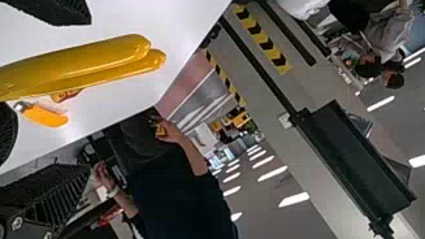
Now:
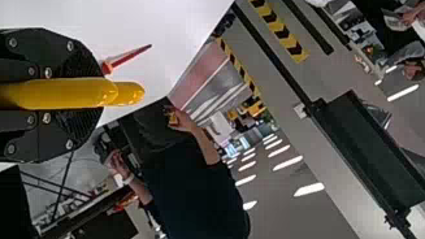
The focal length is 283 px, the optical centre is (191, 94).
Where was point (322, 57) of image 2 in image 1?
[306, 68]
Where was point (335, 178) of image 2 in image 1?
[320, 188]
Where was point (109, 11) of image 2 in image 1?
[102, 16]
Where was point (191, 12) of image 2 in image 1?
[183, 20]
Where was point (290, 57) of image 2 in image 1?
[275, 68]
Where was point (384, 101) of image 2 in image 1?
[364, 112]
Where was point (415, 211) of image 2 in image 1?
[396, 218]
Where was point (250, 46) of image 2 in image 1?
[235, 57]
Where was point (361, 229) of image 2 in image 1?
[346, 238]
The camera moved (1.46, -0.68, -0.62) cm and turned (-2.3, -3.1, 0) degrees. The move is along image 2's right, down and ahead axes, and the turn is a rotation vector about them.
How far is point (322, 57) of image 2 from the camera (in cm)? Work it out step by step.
Match in image 1: (306, 68)
Lens distortion: small
Corrected for the turn = (306, 68) rotated by (2.3, 3.1, 0) degrees = (325, 56)
Disparity in x = 325 - 322 = 3 px, too small to triangulate
Depth by eye: about 251.4 cm
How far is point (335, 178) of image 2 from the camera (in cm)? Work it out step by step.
Match in image 1: (320, 188)
Lens distortion: small
Corrected for the turn = (320, 188) rotated by (2.3, 3.1, 0) degrees = (337, 178)
Disparity in x = 337 - 335 = 2 px, too small to triangulate
Depth by eye: about 263.5 cm
